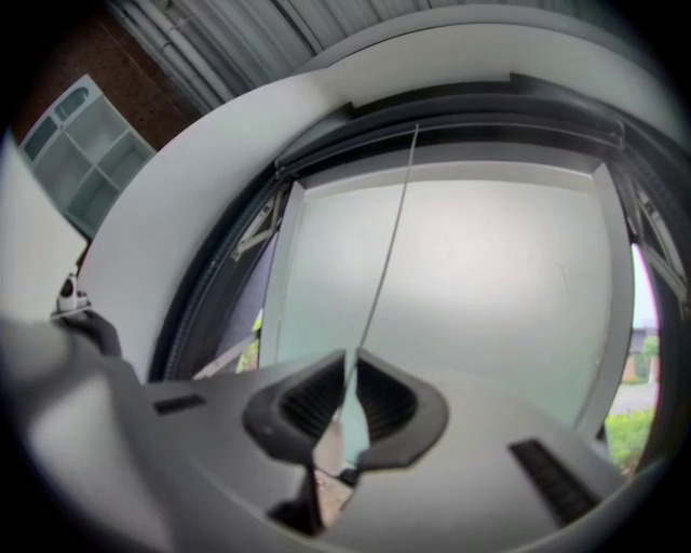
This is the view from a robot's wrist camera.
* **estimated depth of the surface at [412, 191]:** 31 cm
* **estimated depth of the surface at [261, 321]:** 44 cm
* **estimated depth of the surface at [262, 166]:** 44 cm
